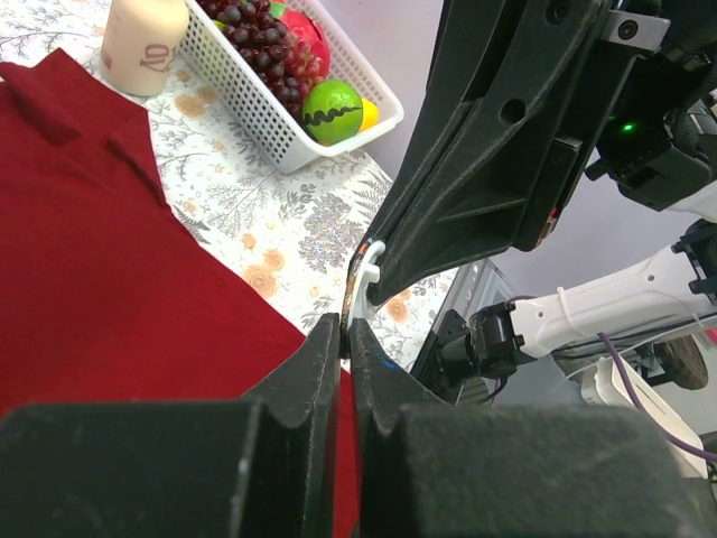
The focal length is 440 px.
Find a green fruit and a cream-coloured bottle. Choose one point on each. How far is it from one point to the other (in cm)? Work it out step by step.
Green fruit: pixel (332, 112), depth ~ 56.6 cm
Cream-coloured bottle: pixel (146, 30), depth ~ 47.0 cm
Gap in the image plane ~ 20.5 cm
Depth gap = 56.6 - 47.0 = 9.6 cm
Straight-line distance = sqrt(gap in the image plane**2 + depth gap**2) = sqrt(20.5**2 + 9.6**2) = 22.6 cm
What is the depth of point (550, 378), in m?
0.823
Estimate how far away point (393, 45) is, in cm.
71.3
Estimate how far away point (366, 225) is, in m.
0.700
